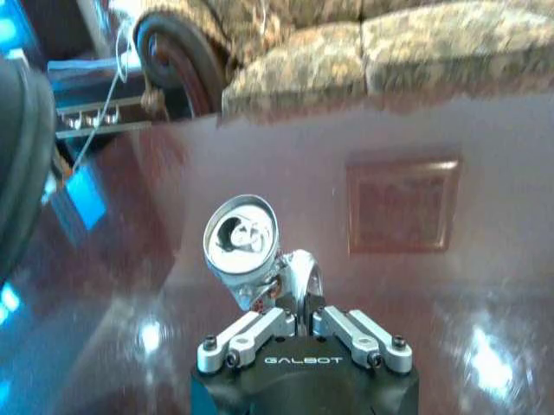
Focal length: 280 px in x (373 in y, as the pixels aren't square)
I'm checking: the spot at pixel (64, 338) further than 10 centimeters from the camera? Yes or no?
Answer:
Yes
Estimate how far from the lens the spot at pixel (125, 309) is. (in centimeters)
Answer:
Roughly 30.4 centimeters from the viewpoint.
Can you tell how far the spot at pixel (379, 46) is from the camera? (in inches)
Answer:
It's roughly 37.2 inches from the lens.
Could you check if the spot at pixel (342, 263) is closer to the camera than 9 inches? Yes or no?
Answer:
No
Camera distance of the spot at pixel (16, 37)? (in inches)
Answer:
It's about 65.5 inches away.
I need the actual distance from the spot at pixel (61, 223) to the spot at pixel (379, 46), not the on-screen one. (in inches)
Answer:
About 37.6 inches apart.
